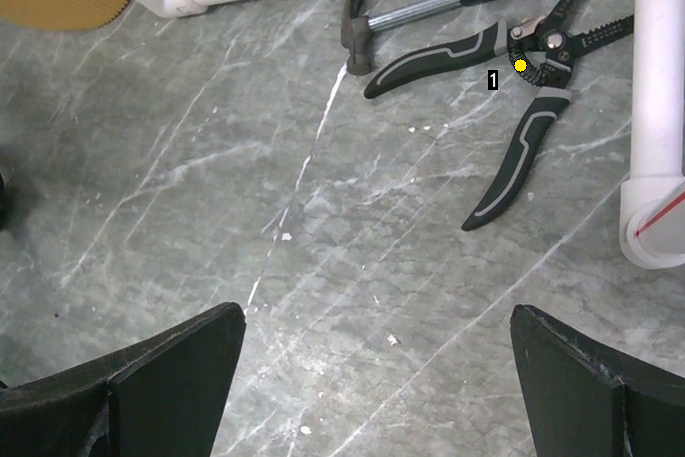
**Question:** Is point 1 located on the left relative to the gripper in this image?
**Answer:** no

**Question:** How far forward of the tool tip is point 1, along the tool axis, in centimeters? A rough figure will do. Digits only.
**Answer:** 20

